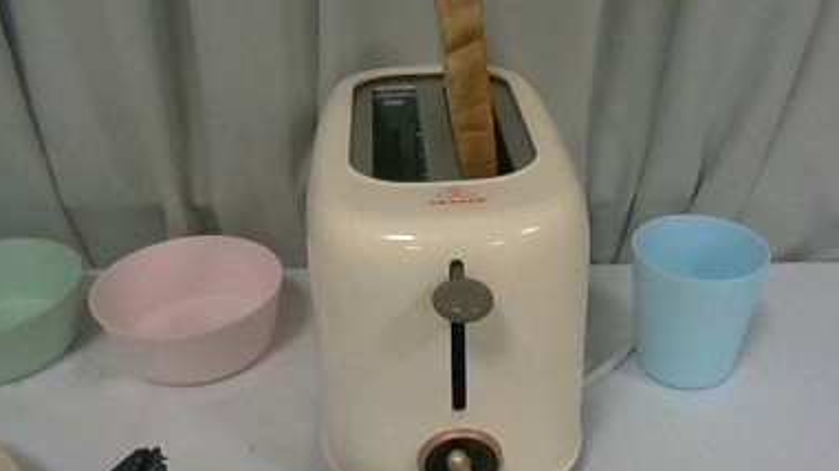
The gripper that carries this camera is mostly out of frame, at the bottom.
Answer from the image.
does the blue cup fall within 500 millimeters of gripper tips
Yes.
